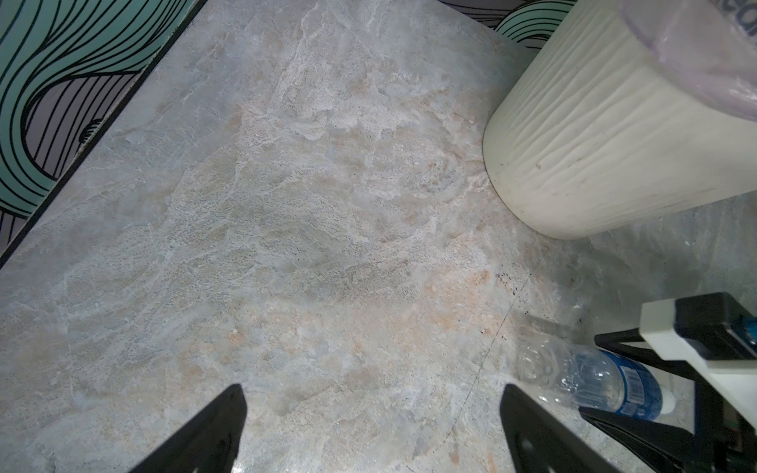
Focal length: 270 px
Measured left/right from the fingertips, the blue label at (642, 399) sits 0.27 m to the right.
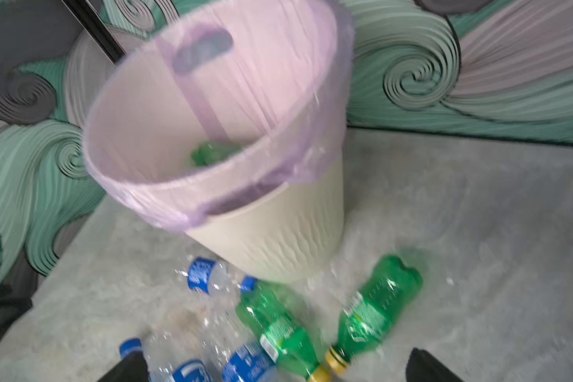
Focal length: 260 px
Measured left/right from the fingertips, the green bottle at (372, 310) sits 0.12 m to the right.
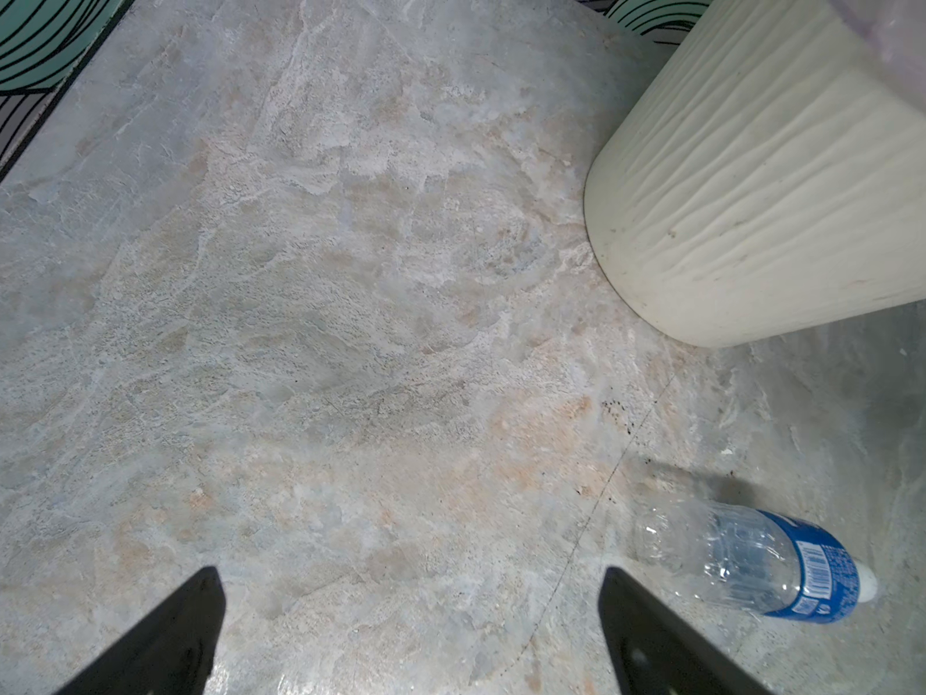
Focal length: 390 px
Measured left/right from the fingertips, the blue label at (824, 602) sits 0.27 m to the right.
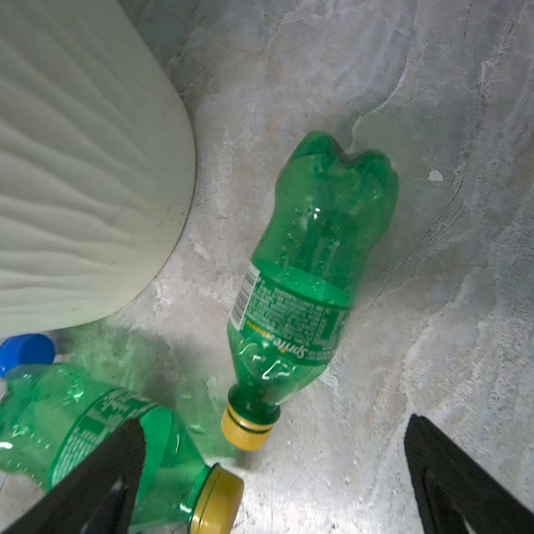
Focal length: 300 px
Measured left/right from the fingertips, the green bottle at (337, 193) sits 0.03 m to the right.
